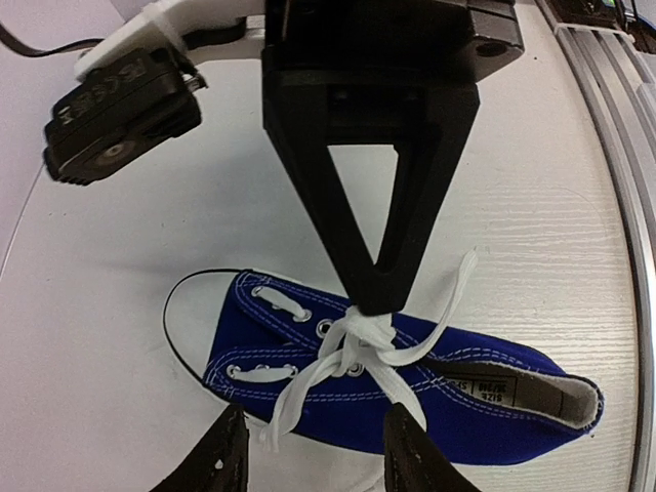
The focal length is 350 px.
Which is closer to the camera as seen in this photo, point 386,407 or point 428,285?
point 386,407

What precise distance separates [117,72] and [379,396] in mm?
171

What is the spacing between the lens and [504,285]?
0.646 feet

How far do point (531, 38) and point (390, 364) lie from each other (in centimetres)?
34.6

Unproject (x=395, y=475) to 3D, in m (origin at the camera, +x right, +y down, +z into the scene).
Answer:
(0.021, 0.064, 0.079)

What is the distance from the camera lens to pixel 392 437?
8.4 cm

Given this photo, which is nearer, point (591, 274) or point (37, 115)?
point (591, 274)

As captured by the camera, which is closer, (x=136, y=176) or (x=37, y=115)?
(x=136, y=176)

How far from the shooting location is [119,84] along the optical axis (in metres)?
0.083

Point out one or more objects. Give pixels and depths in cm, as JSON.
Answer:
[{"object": "shoe", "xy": [297, 343], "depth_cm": 16.8}]

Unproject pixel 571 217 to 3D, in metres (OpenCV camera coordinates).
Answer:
(0.175, -0.015, 0.199)

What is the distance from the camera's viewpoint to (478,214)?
22.0cm

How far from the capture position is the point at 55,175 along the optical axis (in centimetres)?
8.8

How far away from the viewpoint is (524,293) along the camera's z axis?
191 millimetres

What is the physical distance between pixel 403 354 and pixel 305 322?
2.06 inches

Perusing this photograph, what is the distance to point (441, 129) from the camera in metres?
0.098

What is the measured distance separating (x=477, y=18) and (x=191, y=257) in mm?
257

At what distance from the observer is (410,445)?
0.069 m
